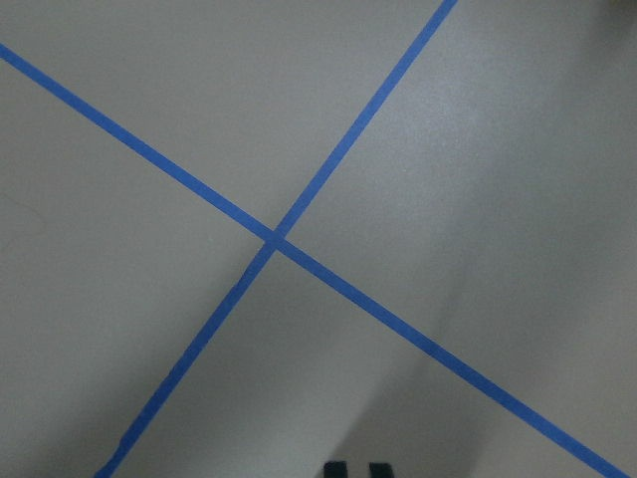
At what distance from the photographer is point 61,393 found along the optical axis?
334 mm

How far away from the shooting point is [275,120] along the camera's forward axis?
14.92 inches

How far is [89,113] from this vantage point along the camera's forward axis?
380 mm

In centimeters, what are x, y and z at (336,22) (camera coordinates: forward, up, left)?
(39.8, 18.6, -1.5)

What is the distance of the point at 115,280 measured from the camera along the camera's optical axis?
0.352 meters

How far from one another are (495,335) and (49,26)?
1.473ft

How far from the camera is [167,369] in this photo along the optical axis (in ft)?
1.110

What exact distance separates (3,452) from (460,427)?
1.074ft

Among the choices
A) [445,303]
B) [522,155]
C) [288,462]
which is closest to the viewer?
[288,462]

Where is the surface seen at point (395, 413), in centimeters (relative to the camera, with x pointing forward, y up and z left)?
(33.2, -12.7, -5.5)

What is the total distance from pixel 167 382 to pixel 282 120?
8.73 inches

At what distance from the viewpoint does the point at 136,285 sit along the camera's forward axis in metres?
0.351

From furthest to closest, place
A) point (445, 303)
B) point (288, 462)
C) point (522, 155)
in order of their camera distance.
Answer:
point (522, 155)
point (445, 303)
point (288, 462)

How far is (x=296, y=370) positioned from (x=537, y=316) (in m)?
0.186

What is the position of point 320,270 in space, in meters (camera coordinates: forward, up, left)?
(0.354, -0.025, -0.001)

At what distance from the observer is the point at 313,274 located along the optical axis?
0.353 metres

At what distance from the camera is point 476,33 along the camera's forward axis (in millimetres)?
396

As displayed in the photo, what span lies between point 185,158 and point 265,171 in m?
0.065

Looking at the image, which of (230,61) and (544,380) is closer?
(544,380)

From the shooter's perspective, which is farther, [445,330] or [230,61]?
[230,61]

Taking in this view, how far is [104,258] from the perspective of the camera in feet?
1.165

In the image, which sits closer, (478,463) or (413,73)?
(478,463)

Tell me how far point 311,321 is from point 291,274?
1.52 inches
